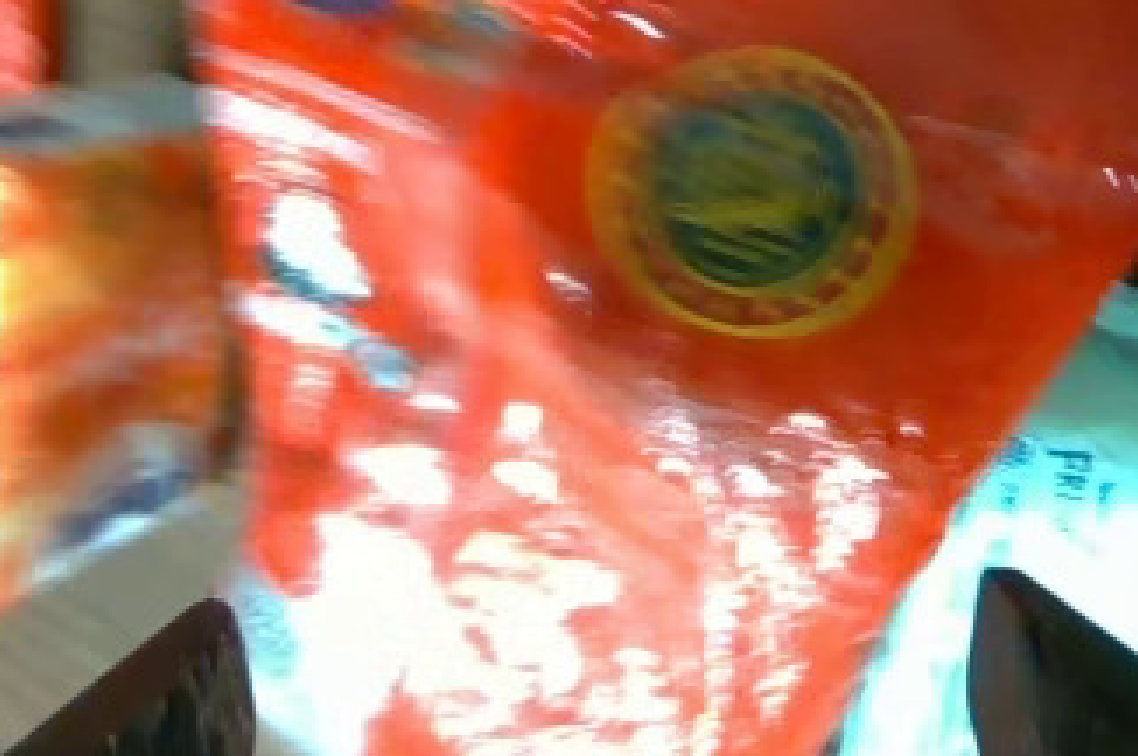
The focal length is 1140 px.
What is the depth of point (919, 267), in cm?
10.3
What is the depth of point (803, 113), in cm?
10.6
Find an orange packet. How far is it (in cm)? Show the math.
Pixel: (36, 425)
Edge pixels: (35, 96), (35, 582)
Size in pixels = 582 - 96 = 486 px
Real size ≈ 7.1 cm
Distance = focal length · real size / size in pixels = 1140 · 7.1 / 486 = 16.7 cm
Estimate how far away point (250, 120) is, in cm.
13.4
